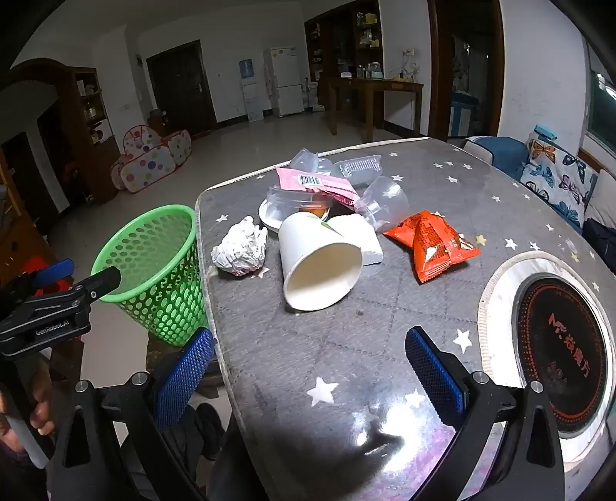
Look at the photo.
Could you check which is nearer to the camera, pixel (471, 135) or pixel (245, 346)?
pixel (245, 346)
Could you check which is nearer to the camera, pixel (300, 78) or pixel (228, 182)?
pixel (228, 182)
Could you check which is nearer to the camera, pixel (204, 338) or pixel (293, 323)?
pixel (204, 338)
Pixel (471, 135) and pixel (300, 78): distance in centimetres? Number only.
319.1
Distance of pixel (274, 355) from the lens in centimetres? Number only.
19.7
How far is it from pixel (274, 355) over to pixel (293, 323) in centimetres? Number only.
3.7
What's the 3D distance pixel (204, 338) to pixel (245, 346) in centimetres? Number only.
11.7
